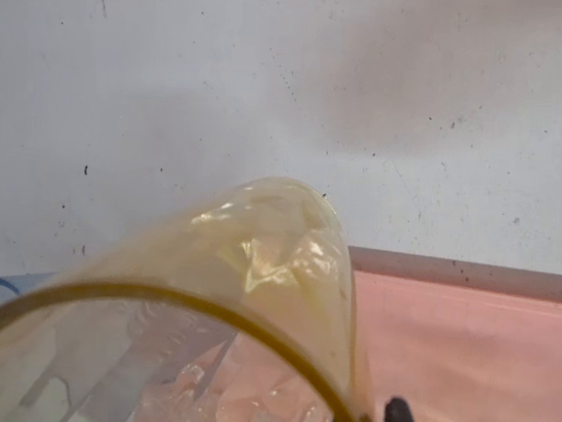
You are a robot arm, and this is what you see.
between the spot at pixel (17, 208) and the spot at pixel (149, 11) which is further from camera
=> The spot at pixel (17, 208).
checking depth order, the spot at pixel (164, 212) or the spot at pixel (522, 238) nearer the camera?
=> The spot at pixel (522, 238).
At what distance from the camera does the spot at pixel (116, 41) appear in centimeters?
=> 43.6 centimeters.
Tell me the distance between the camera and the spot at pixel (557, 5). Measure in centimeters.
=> 23.7 centimeters.
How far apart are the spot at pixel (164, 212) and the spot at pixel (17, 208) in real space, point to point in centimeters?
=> 19.0 centimeters.
